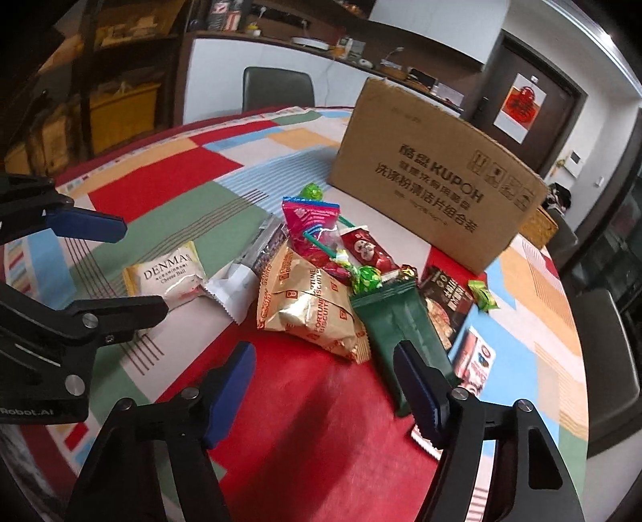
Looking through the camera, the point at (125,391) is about 0.096 meters away.
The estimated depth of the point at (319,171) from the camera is 0.322 meters.
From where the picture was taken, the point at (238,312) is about 0.151 meters away.
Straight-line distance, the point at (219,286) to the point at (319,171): 0.240 meters.
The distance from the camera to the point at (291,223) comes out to 0.198 meters.
